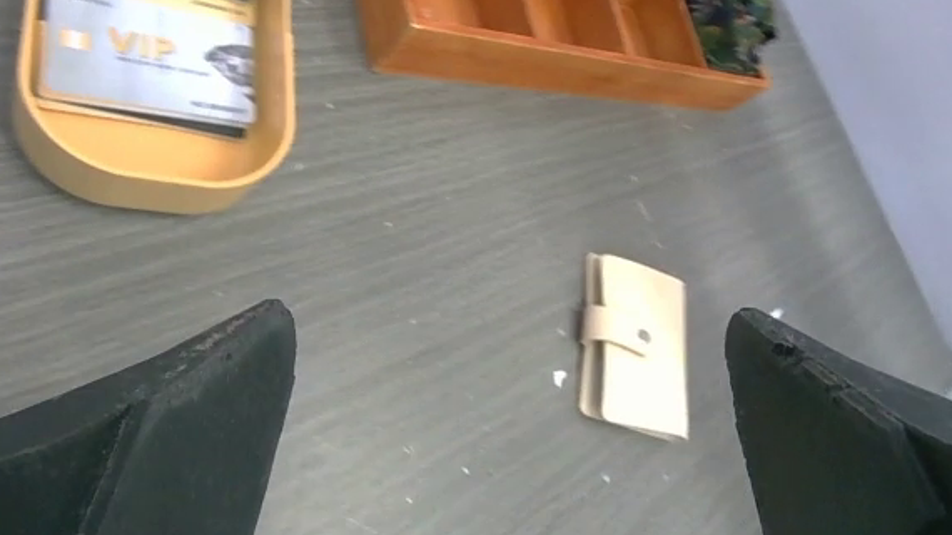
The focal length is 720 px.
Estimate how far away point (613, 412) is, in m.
0.410
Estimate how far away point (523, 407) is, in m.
0.392
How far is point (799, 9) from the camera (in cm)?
78.8
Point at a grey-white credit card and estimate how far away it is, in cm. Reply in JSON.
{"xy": [137, 56], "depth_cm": 31.4}
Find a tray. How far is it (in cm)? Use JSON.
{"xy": [501, 2], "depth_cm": 45.1}
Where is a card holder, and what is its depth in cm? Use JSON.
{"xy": [635, 315], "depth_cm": 44.2}
